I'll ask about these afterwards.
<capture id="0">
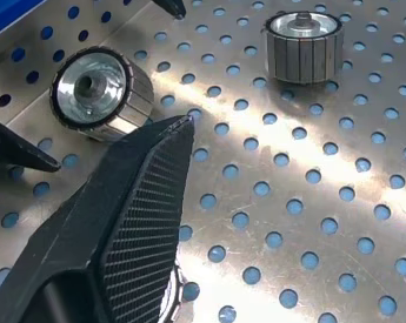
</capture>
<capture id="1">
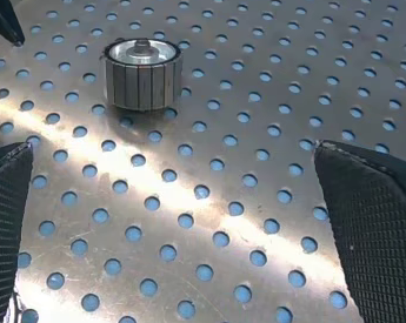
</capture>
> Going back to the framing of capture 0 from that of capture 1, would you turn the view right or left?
left
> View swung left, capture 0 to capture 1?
no
